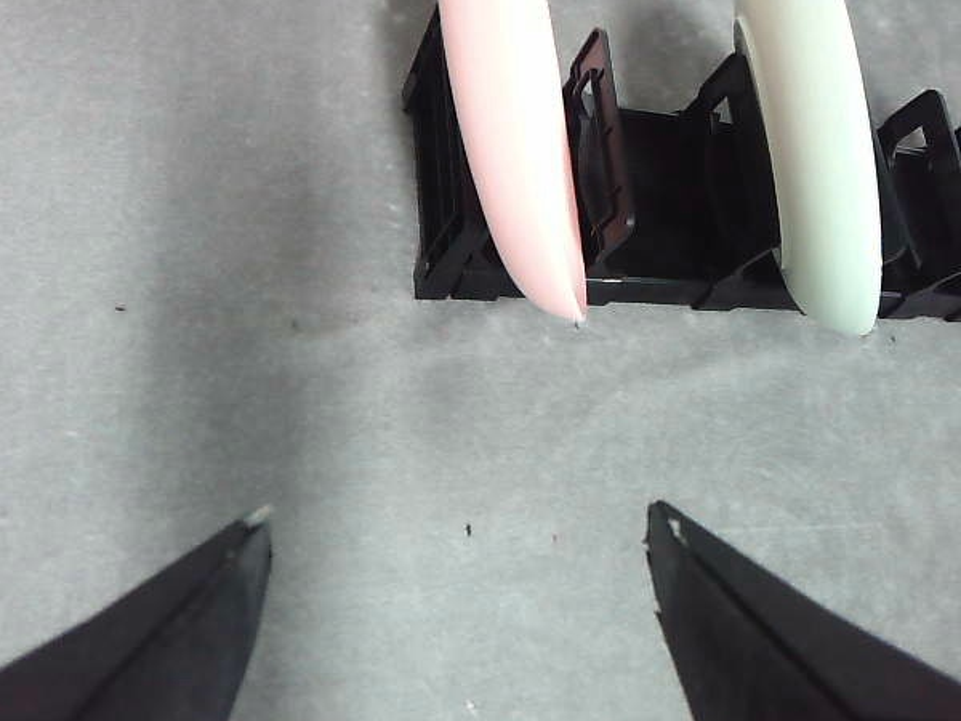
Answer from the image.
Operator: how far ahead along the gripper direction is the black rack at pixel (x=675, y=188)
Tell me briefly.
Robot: About 31.6 cm, forward only.
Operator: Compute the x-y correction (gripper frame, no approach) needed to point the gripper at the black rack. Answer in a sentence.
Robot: It needs 12.1 cm right and 1.4 cm up.
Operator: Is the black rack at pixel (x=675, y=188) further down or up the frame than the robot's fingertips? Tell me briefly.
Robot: In the frame, the black rack at pixel (x=675, y=188) appears further up.
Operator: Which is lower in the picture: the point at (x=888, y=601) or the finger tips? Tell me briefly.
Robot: The point at (x=888, y=601) is lower in the picture.
